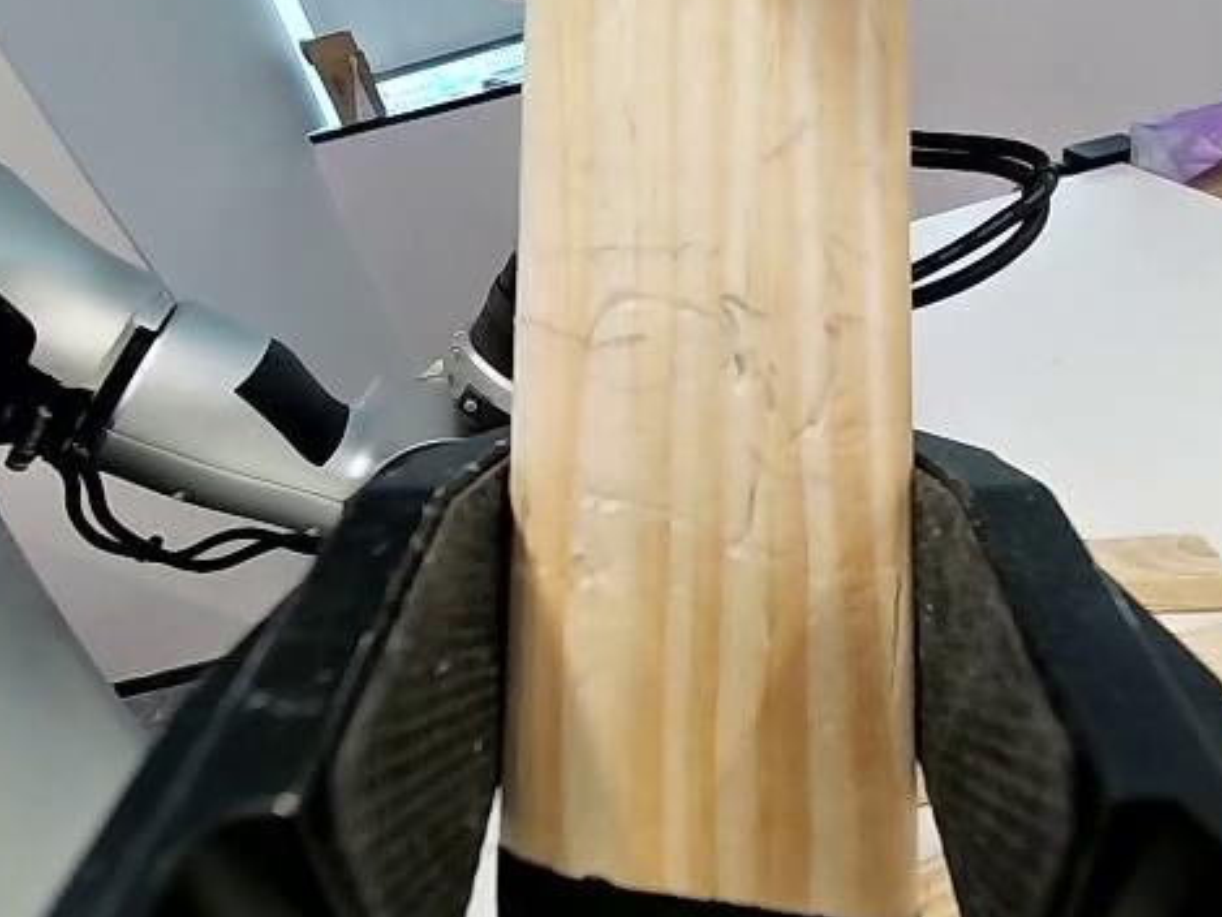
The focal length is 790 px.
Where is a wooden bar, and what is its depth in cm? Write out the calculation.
Position in the image: (710, 746)
Edge pixels: (519, 347), (908, 347)
Apparent span = 908 - 519 = 389 px
True span: about 4.1 cm
Distance from the camera = focal length * true span / apparent span = 790 * 4.1 / 389 = 8.3 cm
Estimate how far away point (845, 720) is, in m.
0.076
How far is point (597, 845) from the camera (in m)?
0.076
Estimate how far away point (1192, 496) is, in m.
0.436
